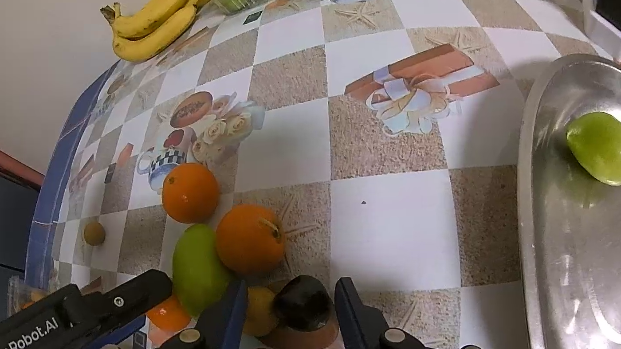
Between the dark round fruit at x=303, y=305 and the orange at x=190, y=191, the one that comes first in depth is the dark round fruit.
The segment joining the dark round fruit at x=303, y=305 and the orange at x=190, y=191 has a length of 0.096 meters.
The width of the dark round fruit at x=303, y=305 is 0.025 meters.
